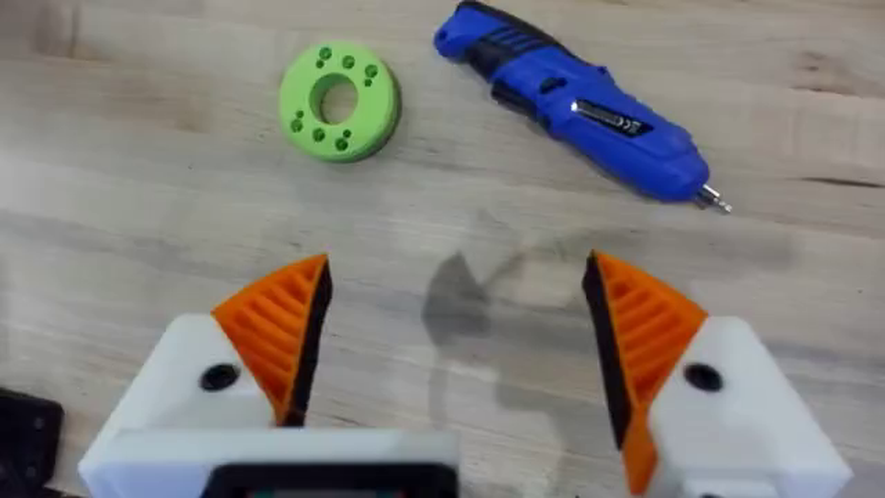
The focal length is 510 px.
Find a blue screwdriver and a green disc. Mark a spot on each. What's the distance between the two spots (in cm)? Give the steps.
Blue screwdriver: at (557, 89), depth ~ 32.6 cm
Green disc: at (333, 62), depth ~ 37.2 cm
Gap across the image ~ 15.8 cm
Depth gap = 37.2 - 32.6 = 4.6 cm
Total distance = sqrt(gap across the image**2 + depth gap**2) = sqrt(15.8**2 + 4.6**2) = 16.5 cm
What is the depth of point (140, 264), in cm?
41.7
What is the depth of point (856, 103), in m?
0.336
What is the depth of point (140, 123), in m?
0.420
